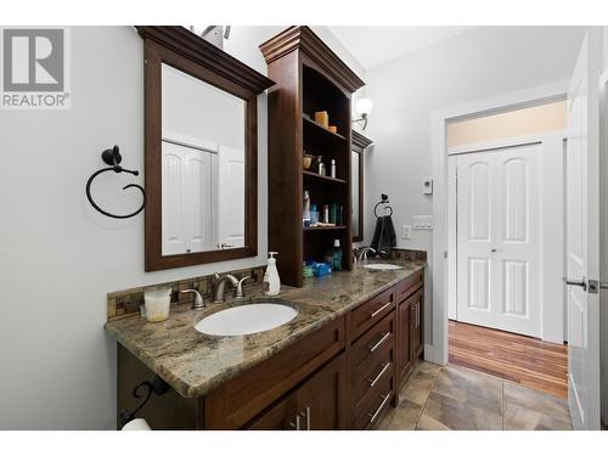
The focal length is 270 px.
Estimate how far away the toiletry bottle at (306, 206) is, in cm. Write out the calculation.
Edges: (306, 190), (306, 226)
Physical size ≈ 23.6 cm
Apparent size = 226 - 190 = 36 px
Distance from the camera = focal length * physical size / apparent size = 270 * 23.6 / 36 = 177.0 cm
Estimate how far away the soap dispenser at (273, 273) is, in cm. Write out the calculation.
Edges: (268, 251), (274, 295)
Physical size ≈ 21.6 cm
Apparent size = sqrt((274 - 268)^2 + (295 - 251)^2) = 44 px
Distance from the camera = focal length * physical size / apparent size = 270 * 21.6 / 44 = 132.5 cm
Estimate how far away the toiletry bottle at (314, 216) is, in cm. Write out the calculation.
Edges: (314, 204), (313, 226)
Physical size ≈ 14.9 cm
Apparent size = sqrt((314 - 313)^2 + (226 - 204)^2) = 22 px
Distance from the camera = focal length * physical size / apparent size = 270 * 14.9 / 22 = 182.9 cm
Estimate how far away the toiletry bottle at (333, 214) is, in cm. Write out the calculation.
Edges: (333, 203), (333, 224)
Physical size ≈ 15.0 cm
Apparent size = 224 - 203 = 21 px
Distance from the camera = focal length * physical size / apparent size = 270 * 15.0 / 21 = 192.9 cm
